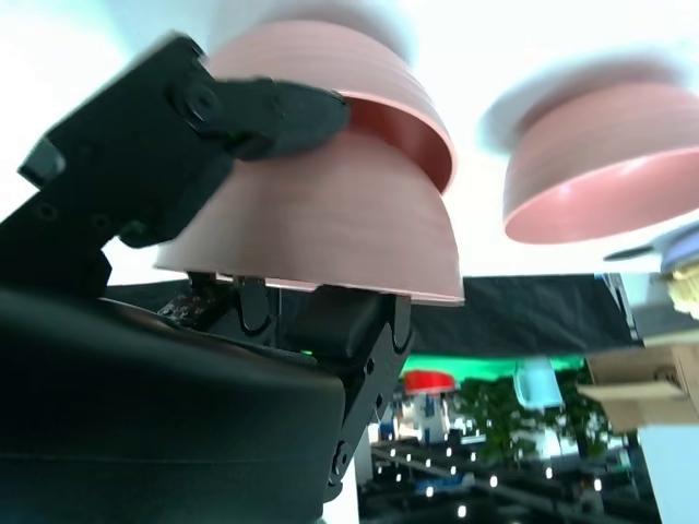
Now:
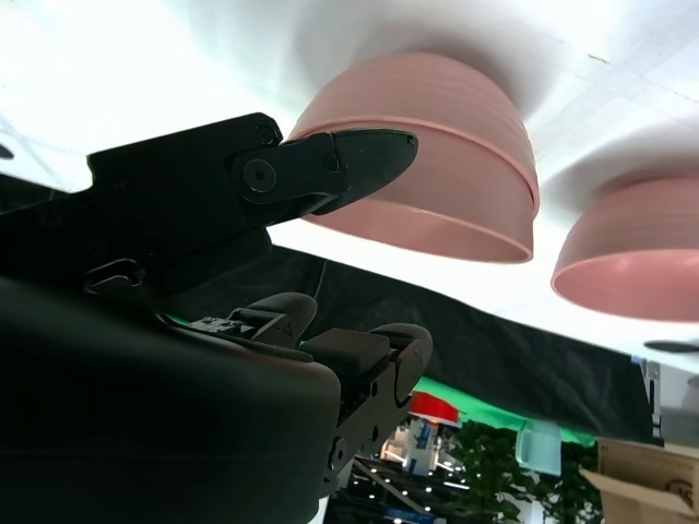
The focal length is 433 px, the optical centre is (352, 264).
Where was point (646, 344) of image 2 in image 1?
[604, 258]
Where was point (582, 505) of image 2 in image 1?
[588, 417]
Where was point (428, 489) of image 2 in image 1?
[449, 452]
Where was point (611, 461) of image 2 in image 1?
[602, 371]
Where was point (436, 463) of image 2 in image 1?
[448, 425]
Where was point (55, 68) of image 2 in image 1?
out of view
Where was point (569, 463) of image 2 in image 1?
[566, 384]
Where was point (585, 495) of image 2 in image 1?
[588, 408]
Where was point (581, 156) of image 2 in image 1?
[493, 97]
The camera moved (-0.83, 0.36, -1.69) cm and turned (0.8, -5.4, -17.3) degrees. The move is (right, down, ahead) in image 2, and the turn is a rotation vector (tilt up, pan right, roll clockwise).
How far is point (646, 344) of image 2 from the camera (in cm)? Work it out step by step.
In image 1: (604, 258)
Lens distortion: small
Without the rotation = (604, 258) rotated by (-0.8, 5.4, 17.3) degrees = (650, 350)
Shift in y = 350 - 344 = 6 px, too small to triangulate
Estimated depth ~ 53.7 cm
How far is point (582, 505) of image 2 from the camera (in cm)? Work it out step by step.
In image 1: (588, 417)
Lens distortion: small
Without the rotation = (588, 417) rotated by (-0.8, 5.4, 17.3) degrees = (583, 506)
Shift in x = 583 - 582 = 1 px, too small to triangulate
Estimated depth ~ 349.5 cm
